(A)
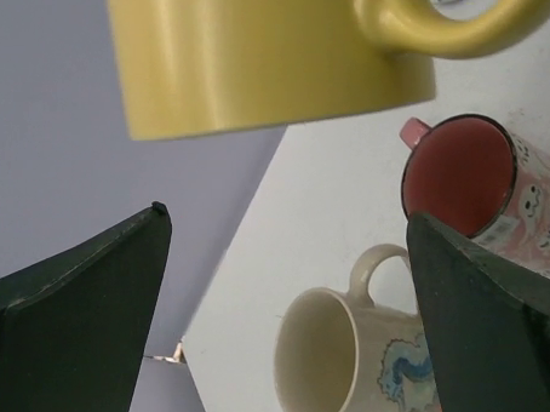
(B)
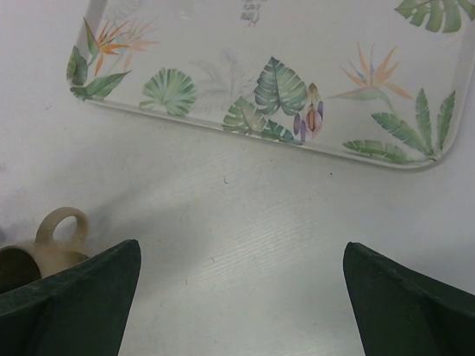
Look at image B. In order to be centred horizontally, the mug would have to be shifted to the right.
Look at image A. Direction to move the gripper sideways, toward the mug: right.
